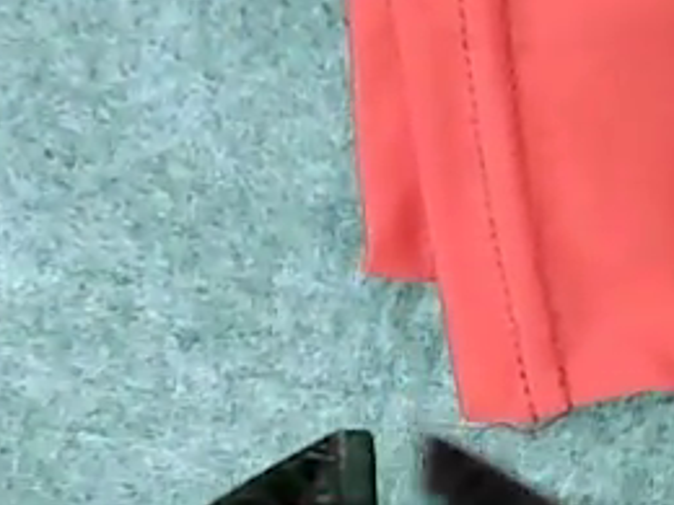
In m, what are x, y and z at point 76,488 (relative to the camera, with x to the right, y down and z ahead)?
(-0.049, 0.044, 0.225)

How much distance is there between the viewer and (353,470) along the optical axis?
12.6 centimetres

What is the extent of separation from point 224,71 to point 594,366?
0.082 metres

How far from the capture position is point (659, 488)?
21.1 cm

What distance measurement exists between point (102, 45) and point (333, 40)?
0.128ft

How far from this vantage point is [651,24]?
0.190 meters

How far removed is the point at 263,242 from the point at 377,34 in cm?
4.1

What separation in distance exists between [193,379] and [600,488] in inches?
3.03

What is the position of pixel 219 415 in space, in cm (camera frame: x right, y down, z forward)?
(-2.2, 3.0, 21.8)

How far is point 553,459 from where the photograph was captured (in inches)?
8.34

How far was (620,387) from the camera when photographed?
0.674ft

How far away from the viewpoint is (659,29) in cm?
19.0

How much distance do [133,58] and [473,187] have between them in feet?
0.201

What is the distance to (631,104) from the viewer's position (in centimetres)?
19.4

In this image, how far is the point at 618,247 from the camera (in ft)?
0.657

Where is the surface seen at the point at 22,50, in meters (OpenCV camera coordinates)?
(-0.053, -0.034, 0.204)

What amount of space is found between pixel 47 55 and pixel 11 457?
0.076m

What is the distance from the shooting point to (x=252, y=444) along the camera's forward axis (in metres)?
0.218
